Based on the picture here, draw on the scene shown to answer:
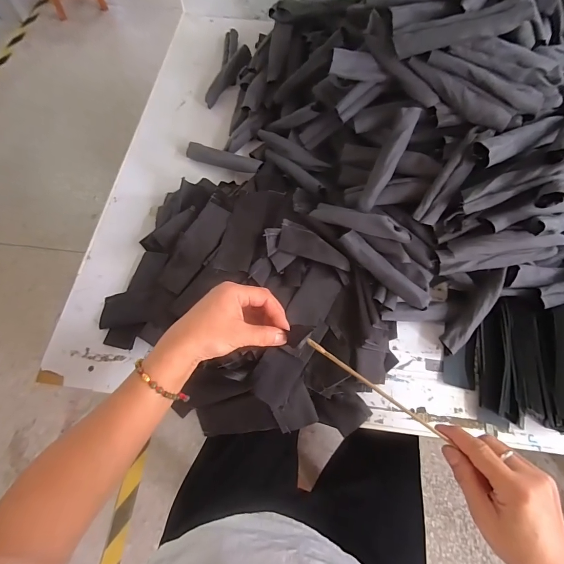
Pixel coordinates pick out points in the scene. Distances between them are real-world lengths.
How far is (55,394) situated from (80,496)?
119.5 centimetres

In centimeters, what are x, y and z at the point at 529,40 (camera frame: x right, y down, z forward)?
(30.1, -29.3, 40.9)

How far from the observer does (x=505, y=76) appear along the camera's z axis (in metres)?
0.41

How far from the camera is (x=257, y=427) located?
0.46 m

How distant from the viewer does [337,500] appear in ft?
1.84

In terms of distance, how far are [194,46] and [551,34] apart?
0.67 m

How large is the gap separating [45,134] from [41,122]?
0.05m

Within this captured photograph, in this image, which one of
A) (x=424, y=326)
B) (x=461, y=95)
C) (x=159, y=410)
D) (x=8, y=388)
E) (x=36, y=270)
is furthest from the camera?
(x=36, y=270)

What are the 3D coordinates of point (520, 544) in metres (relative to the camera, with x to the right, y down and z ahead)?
(0.203, 0.224, 0.287)

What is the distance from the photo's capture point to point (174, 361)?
323 millimetres

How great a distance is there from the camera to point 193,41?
766mm

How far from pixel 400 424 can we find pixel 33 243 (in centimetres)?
171.2

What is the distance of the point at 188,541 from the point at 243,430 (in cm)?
13.7

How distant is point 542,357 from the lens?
44.5cm

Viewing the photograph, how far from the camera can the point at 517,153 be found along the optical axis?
431mm

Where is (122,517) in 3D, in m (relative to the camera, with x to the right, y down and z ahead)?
(-0.504, 0.743, 1.059)

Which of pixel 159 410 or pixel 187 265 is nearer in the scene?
pixel 159 410

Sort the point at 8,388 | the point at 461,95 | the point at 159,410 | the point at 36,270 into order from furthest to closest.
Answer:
the point at 36,270
the point at 8,388
the point at 461,95
the point at 159,410

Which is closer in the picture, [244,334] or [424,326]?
[244,334]

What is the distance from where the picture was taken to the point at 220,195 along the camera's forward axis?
54.5 centimetres

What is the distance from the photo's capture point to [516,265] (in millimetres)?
469

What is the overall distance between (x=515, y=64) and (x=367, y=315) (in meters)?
0.36

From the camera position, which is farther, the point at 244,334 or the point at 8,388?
the point at 8,388
